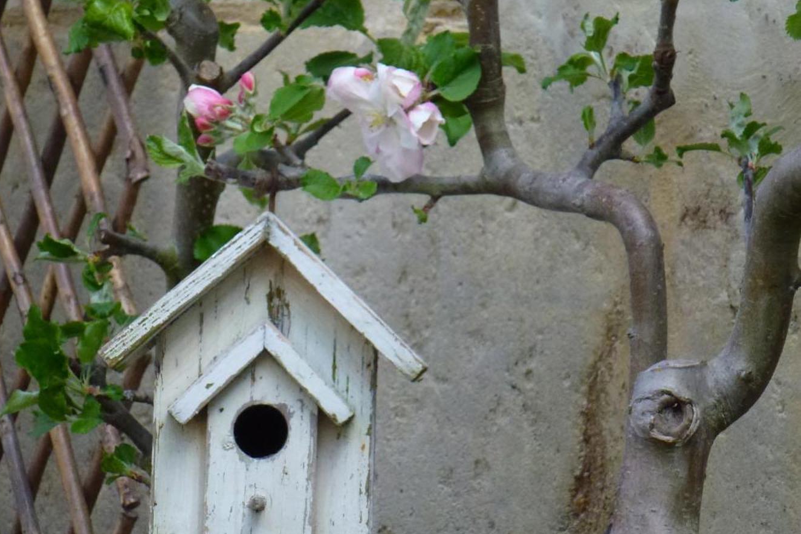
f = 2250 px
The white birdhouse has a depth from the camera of 1.31 m.
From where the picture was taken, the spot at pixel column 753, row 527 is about 1.65 m away.
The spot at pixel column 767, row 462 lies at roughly 1.65 m from the camera.
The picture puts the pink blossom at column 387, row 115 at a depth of 1.28 m.
